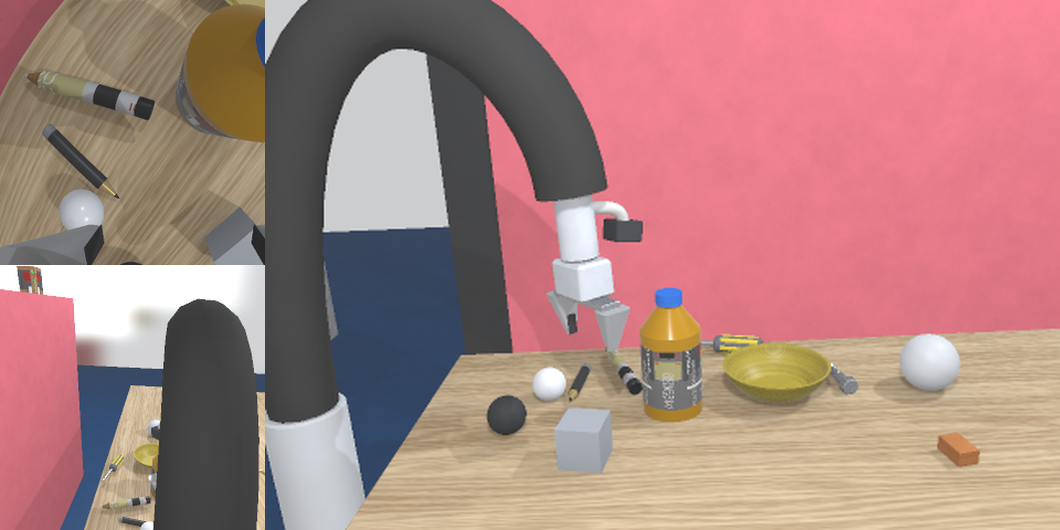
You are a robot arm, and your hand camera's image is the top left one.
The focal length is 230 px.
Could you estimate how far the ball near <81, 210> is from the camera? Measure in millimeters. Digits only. 168
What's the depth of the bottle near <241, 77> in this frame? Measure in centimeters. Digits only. 7.2
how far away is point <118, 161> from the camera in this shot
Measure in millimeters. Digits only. 200
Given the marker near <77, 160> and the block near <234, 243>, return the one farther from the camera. marker
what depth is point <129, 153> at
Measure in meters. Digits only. 0.199
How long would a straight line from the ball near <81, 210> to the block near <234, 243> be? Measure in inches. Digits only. 4.9
